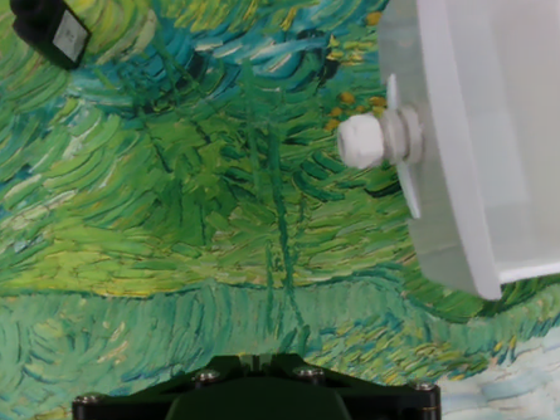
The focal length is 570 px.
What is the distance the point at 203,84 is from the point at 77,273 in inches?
6.89

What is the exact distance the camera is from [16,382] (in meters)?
0.429

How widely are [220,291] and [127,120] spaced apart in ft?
0.494

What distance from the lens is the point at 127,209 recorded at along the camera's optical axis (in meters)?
0.434

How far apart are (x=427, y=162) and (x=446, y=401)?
0.799ft

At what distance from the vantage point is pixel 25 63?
1.418ft

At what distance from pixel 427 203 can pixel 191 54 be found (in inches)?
9.13

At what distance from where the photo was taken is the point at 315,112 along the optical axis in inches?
17.57

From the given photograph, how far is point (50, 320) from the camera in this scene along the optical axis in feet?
1.412

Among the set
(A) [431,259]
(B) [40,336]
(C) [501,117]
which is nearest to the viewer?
(A) [431,259]

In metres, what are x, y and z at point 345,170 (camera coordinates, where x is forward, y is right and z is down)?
(0.443, 0.051, -0.031)

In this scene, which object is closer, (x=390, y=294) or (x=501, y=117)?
(x=501, y=117)

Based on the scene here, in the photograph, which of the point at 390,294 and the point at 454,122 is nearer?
the point at 454,122

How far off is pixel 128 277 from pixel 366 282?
0.185m

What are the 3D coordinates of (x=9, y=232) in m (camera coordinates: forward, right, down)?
(0.429, -0.207, 0.017)

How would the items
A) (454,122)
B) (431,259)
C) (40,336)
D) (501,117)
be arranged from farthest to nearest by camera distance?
1. (40,336)
2. (501,117)
3. (431,259)
4. (454,122)

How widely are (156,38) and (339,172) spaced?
17.5 cm

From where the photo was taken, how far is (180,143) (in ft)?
1.432

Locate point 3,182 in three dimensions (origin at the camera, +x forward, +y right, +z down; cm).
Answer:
(42.9, -21.1, -2.1)

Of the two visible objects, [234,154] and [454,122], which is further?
[234,154]

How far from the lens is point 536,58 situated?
0.303 meters

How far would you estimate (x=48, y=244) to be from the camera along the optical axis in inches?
16.95

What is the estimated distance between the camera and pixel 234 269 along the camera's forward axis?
0.439 m
